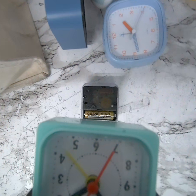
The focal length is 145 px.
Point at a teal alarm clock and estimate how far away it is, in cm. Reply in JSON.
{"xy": [94, 172], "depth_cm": 7.4}
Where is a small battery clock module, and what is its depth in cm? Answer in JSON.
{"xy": [100, 102], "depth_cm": 23.6}
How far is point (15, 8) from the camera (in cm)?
26.1
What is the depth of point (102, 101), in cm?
23.6
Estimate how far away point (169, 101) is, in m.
0.249
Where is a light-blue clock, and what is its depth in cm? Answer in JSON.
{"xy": [133, 32], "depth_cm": 22.4}
